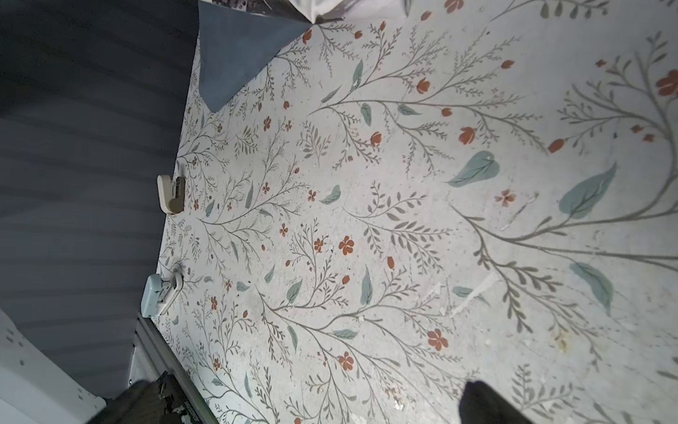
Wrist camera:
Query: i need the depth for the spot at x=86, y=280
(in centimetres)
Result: About 56.3 centimeters.
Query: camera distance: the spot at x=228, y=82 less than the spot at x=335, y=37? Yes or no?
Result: No.
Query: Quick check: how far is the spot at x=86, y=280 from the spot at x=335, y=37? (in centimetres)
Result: About 61.9 centimeters.
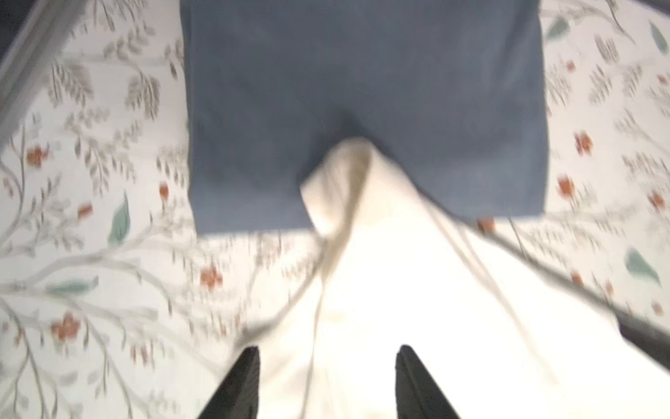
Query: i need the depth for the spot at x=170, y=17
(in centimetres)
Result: About 22.2 centimeters.
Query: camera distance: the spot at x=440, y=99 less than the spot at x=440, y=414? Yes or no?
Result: No.
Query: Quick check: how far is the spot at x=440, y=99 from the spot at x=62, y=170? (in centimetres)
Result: About 25.9 centimeters.
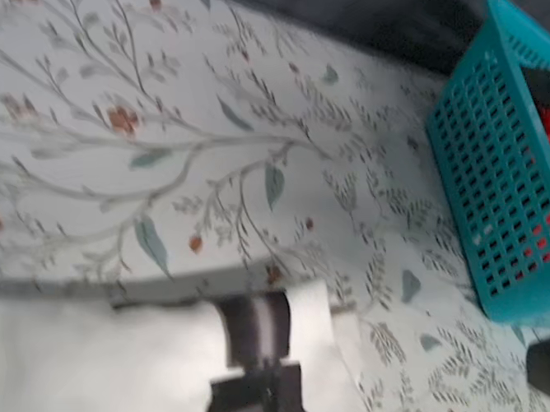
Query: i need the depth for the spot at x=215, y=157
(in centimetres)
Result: About 32.6 centimeters.
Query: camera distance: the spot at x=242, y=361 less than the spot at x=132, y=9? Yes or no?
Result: Yes.
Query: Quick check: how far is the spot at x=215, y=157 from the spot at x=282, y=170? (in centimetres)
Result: About 4.8 centimeters.
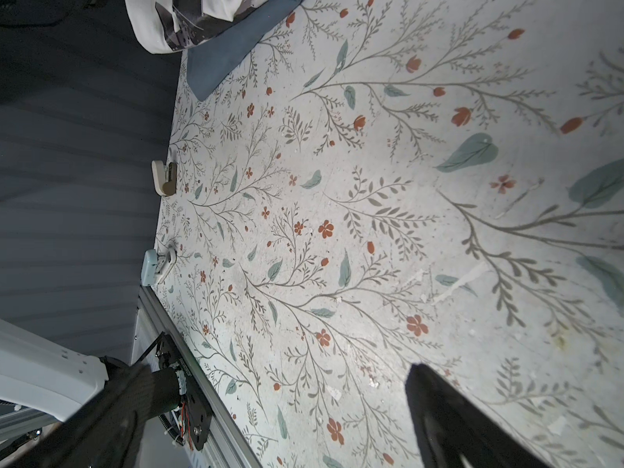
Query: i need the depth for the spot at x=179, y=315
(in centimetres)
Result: About 46.3 centimeters.
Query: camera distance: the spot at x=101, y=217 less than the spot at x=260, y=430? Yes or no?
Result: No.
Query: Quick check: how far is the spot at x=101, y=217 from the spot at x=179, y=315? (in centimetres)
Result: About 29.0 centimeters.
